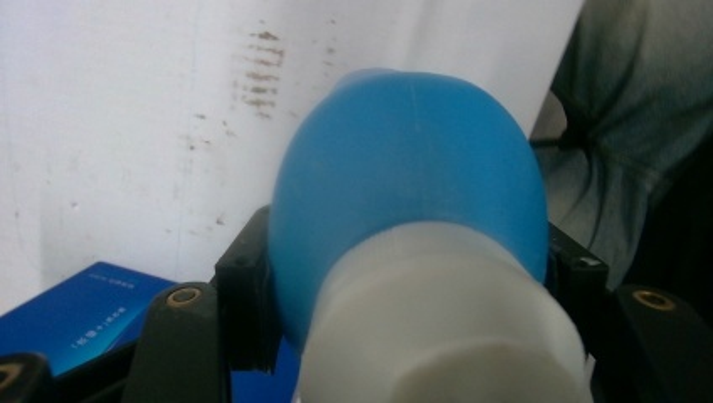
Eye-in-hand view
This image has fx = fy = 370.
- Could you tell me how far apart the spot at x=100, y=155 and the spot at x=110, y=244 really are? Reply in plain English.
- The estimated distance from the spot at x=110, y=244 to the spot at x=100, y=155 is 9.6 cm.
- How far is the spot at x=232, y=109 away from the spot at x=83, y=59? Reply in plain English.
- The actual distance between the spot at x=232, y=109 and the spot at x=83, y=59 is close to 14.2 cm.
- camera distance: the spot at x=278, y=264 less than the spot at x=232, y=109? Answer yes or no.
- yes
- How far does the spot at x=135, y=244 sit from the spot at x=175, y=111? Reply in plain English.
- The vector from the spot at x=175, y=111 to the spot at x=135, y=244 has a length of 15.1 cm.
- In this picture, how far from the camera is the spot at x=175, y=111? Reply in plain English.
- The z-distance from the camera to the spot at x=175, y=111 is 33.3 cm.
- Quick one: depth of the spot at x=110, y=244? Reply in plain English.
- The camera is separated from the spot at x=110, y=244 by 38.3 cm.
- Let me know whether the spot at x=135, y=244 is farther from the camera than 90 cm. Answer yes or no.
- no
